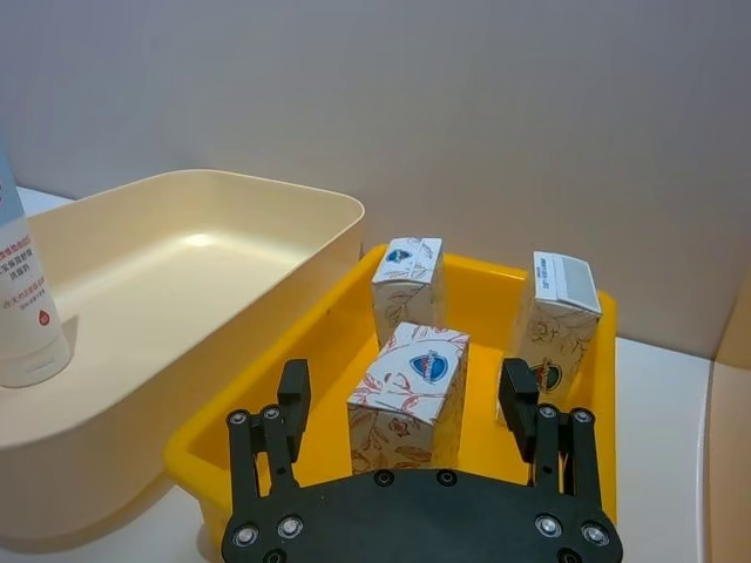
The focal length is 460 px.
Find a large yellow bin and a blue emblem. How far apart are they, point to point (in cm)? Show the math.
Large yellow bin: pixel (335, 334), depth ≈ 30.9 cm
Blue emblem: pixel (431, 366), depth ≈ 19.5 cm
Offset across the image ≈ 5.1 cm
Depth offset = 30.9 - 19.5 = 11.4 cm
Straight-line distance = √(offset across the image² + depth offset²) = √(5.1² + 11.4²) = 12.5 cm
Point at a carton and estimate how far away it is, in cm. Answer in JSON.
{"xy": [405, 409], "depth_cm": 17.3}
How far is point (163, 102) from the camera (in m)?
0.504
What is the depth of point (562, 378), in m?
0.266
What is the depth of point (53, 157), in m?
0.639
